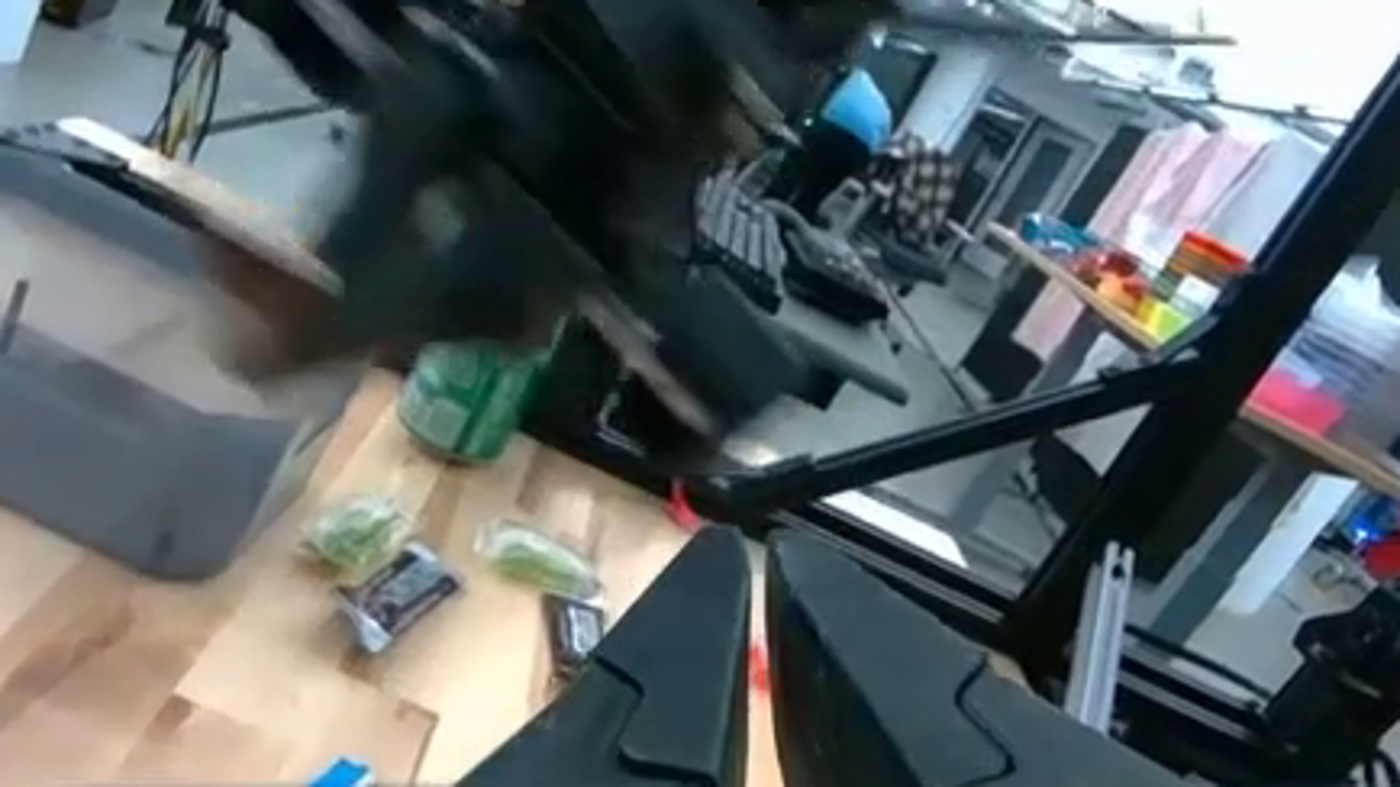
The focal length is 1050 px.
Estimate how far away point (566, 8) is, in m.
0.231
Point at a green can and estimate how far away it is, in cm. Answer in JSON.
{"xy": [466, 395], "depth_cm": 56.3}
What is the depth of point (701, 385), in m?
0.249
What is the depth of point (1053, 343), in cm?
335.3
